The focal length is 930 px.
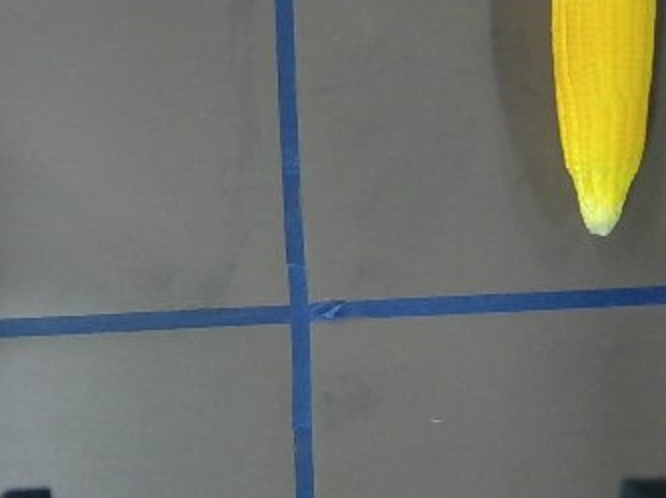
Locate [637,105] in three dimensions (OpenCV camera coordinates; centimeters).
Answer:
(15.2, -7.3, 47.4)

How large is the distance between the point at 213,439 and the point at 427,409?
11.8cm

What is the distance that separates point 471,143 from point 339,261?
96mm

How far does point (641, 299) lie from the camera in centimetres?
52.5

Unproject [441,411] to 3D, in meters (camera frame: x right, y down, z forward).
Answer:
(0.058, 0.088, 0.522)

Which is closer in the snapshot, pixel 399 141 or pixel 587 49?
pixel 587 49

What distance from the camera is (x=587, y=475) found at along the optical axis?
53.3cm

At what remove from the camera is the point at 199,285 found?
0.50 meters

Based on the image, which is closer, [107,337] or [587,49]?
[587,49]

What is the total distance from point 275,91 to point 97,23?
0.10m

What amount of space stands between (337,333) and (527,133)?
0.490 ft

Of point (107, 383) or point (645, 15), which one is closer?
point (645, 15)

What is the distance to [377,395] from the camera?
51.8 cm

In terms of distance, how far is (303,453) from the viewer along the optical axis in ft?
1.70

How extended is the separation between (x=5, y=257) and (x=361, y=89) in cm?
21.2

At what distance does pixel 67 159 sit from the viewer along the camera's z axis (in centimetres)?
48.8

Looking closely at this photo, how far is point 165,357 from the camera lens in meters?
0.51

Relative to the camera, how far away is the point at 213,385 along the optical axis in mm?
509

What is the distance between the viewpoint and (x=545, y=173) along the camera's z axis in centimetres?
51.3

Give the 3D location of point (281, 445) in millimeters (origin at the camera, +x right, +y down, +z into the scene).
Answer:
(-29, 106, 516)

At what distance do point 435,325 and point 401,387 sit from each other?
1.52 inches
